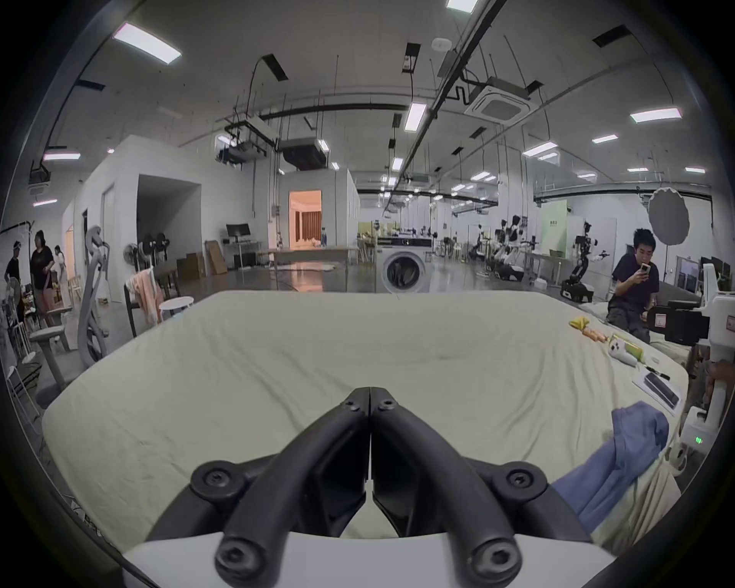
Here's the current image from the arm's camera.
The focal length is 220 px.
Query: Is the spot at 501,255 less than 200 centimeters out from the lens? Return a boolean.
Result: false
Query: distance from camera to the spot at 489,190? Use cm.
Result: 735.9 centimeters
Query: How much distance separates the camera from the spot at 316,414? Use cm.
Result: 32.4 centimeters
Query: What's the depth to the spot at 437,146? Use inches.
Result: 290.9 inches
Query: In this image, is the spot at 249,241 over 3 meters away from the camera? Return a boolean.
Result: true
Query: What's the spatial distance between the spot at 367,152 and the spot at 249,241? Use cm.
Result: 587.8 centimeters
